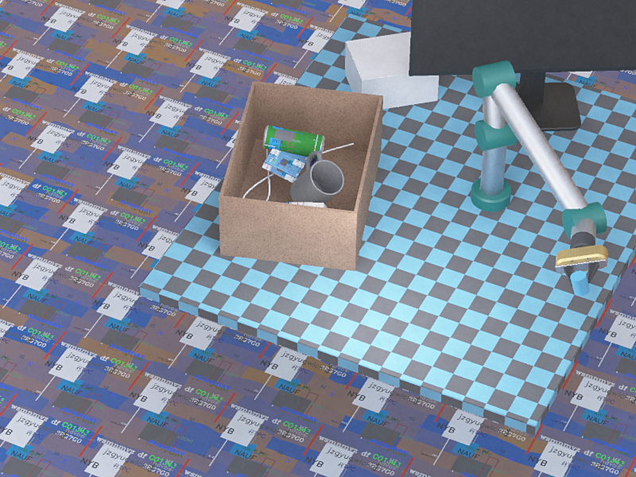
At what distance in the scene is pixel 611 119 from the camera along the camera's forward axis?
5468 millimetres

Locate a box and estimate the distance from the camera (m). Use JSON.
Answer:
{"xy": [387, 71], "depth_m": 5.433}

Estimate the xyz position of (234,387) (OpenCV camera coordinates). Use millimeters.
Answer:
(-209, 372, 5815)

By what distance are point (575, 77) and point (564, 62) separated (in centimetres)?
133.5

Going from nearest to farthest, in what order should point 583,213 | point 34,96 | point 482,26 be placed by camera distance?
1. point 583,213
2. point 482,26
3. point 34,96

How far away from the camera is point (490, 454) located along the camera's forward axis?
566.3 centimetres

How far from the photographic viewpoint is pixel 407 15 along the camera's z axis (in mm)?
6922

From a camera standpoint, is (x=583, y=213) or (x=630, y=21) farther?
(x=630, y=21)

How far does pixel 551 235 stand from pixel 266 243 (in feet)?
2.096

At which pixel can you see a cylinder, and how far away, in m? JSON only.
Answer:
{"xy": [579, 283], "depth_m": 4.812}

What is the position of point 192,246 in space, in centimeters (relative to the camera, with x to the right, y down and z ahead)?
(-27.6, 1.8, 513.6)

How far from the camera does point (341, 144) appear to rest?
536.7 cm

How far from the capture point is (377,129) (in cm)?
520.6

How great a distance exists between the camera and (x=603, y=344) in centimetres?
593.8

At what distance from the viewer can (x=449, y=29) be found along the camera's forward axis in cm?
531.2

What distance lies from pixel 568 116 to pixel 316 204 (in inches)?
29.55

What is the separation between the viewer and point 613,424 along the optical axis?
5.740 m

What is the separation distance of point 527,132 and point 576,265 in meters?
0.328

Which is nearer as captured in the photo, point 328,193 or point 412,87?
point 328,193
